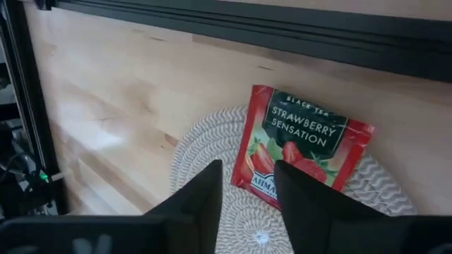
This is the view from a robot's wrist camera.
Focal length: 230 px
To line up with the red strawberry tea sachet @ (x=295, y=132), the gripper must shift right.
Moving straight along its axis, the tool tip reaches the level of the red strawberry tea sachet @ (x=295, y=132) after 2.0 cm.
